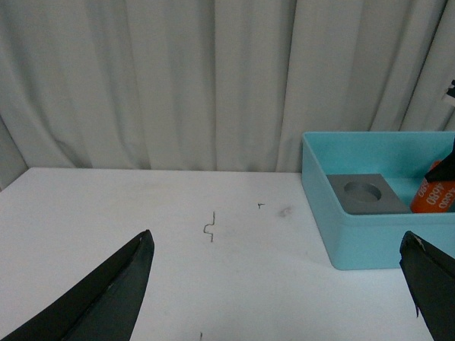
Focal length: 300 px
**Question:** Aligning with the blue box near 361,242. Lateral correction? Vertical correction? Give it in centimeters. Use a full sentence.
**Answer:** Depth aside, aligning with the blue box needs a move of 13.7 cm right and 19.5 cm down.

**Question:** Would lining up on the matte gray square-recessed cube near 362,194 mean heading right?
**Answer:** Yes.

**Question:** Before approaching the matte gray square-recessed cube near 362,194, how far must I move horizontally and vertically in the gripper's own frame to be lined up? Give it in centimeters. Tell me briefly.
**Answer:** Move the gripper 16.2 cm right and 17.7 cm down.

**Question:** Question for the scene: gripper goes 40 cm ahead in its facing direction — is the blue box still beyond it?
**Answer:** No.

